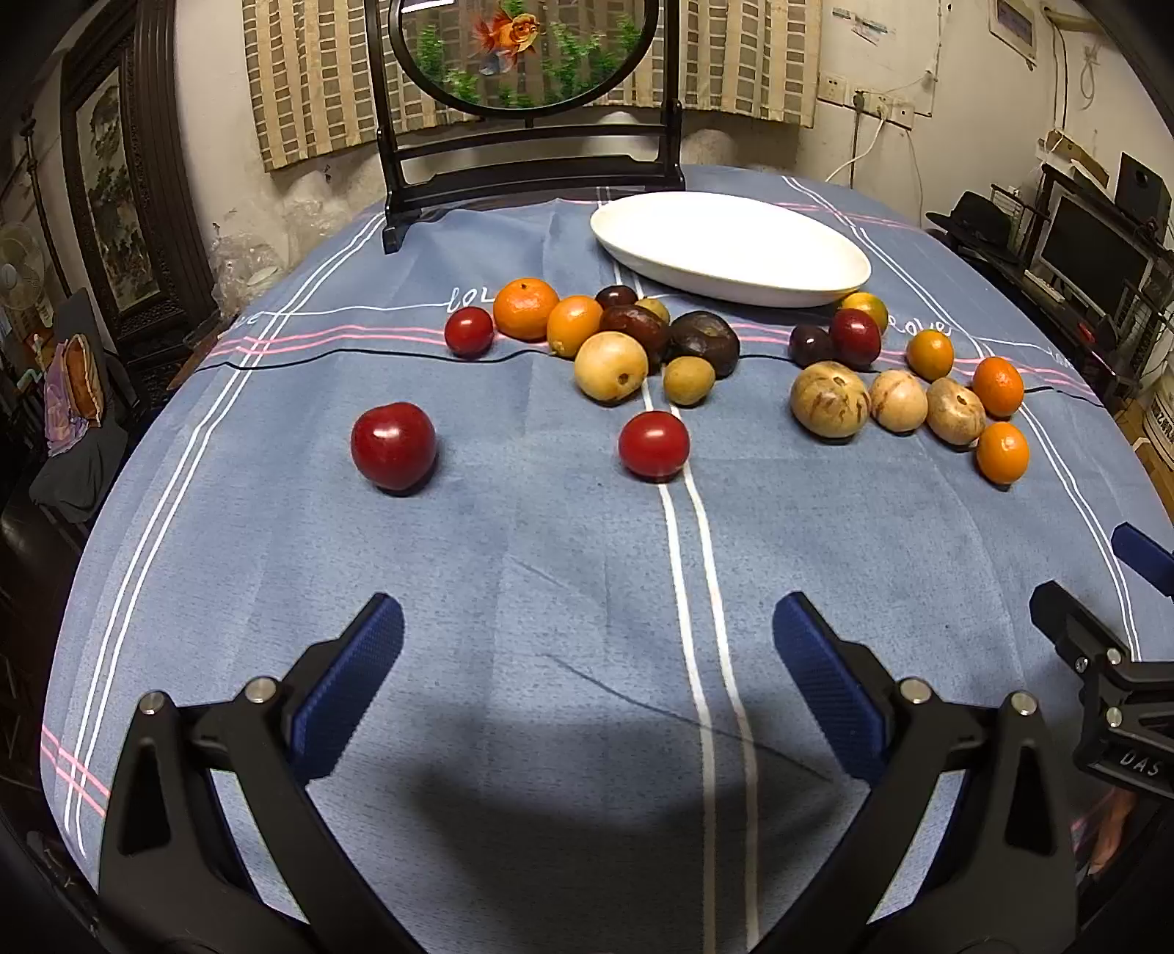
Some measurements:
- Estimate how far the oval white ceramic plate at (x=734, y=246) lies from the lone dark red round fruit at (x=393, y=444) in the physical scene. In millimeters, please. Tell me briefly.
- Somewhere around 370 millimeters.
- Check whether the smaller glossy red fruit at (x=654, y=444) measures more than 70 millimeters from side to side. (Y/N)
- N
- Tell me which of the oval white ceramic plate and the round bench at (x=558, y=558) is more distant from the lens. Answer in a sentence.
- My answer is the oval white ceramic plate.
